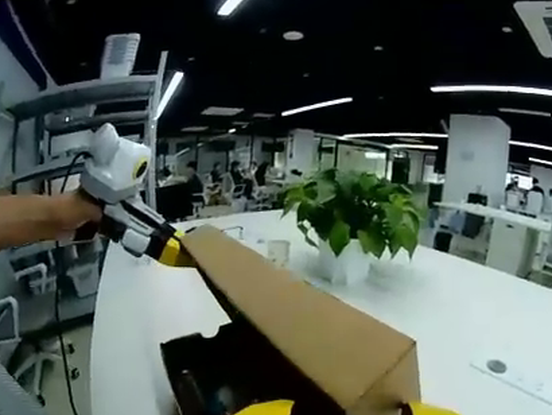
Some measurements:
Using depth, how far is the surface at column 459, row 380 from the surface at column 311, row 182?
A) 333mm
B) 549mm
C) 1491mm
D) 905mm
B

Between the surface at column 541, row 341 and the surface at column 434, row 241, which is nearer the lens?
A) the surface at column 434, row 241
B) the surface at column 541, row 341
B

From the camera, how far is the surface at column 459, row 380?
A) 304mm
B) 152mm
A

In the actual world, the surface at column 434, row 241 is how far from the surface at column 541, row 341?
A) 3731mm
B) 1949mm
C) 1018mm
A

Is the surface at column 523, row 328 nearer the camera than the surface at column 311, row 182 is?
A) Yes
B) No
A

